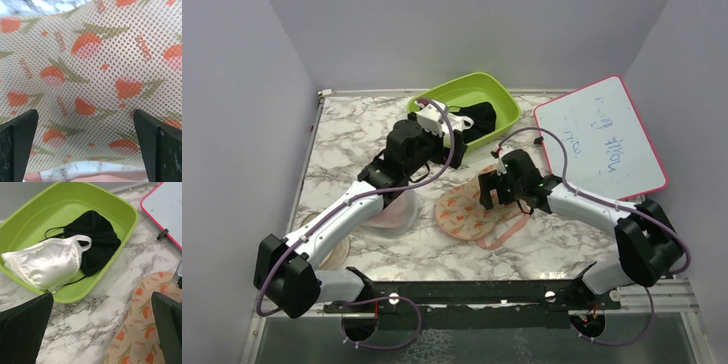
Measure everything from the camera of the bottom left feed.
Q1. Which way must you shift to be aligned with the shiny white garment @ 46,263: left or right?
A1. left

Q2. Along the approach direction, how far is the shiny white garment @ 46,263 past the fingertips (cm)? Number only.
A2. 16.7

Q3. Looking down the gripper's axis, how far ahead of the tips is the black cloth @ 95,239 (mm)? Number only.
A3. 260

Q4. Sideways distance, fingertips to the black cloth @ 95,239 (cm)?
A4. 2.7 left

